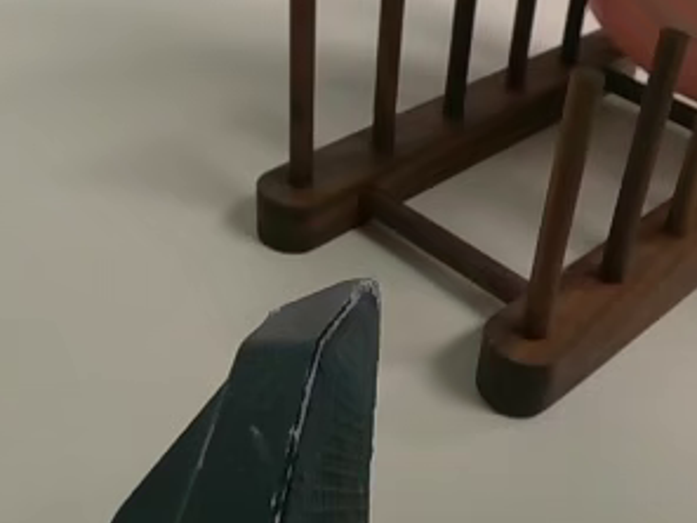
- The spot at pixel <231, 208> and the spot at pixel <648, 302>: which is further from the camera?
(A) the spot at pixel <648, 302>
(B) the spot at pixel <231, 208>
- (B) the spot at pixel <231, 208>
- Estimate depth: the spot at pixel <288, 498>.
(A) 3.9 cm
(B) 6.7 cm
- (B) 6.7 cm
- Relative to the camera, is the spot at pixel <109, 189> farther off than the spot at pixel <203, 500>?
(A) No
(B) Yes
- (B) Yes
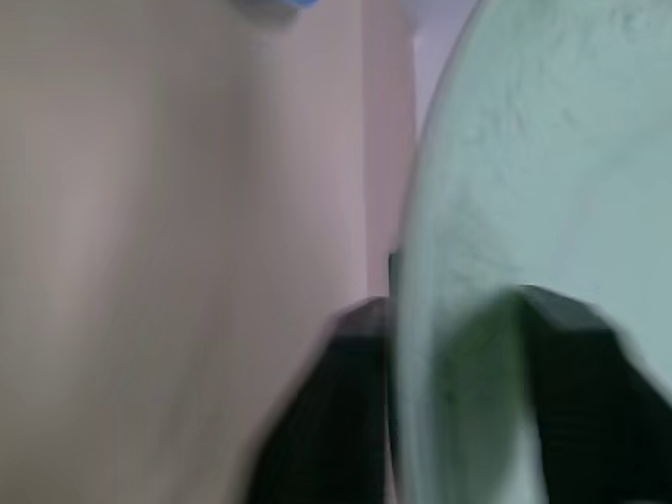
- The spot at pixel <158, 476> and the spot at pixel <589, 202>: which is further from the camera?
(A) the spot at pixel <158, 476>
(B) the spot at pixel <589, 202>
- (A) the spot at pixel <158, 476>
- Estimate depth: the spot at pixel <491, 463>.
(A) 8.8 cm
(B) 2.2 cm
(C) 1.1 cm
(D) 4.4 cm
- (A) 8.8 cm
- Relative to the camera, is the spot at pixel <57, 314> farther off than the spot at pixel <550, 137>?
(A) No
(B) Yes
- (B) Yes
